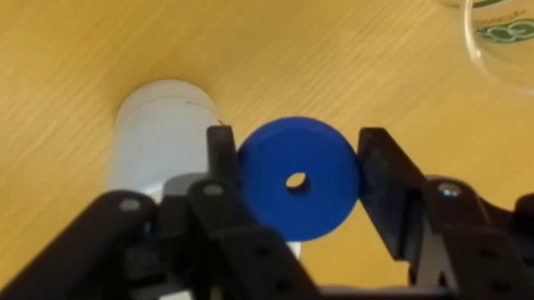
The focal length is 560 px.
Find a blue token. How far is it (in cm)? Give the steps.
Pixel: (299, 152)
Opposite edges: (288, 117), (312, 240)
Apparent span = sqrt((312 - 288)**2 + (240 - 117)**2) = 125 px
Real span ~ 3.7 cm
Depth = focal length * real span / apparent span = 560 * 3.7 / 125 = 16.6 cm
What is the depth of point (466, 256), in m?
0.10
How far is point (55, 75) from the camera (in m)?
0.30
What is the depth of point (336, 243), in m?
0.40
